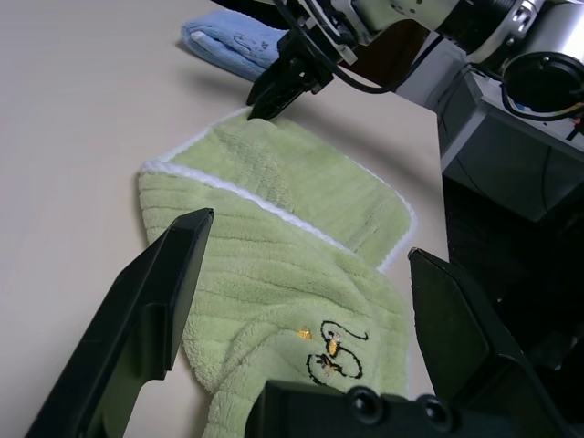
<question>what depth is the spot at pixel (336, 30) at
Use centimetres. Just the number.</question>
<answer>34.4</answer>
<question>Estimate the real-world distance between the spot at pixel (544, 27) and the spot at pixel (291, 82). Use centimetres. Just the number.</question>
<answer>22.6</answer>
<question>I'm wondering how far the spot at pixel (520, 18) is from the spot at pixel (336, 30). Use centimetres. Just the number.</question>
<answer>15.9</answer>
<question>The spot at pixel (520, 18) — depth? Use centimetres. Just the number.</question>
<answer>30.8</answer>
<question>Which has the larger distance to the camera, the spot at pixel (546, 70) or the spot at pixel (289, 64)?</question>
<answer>spot at pixel (289, 64)</answer>
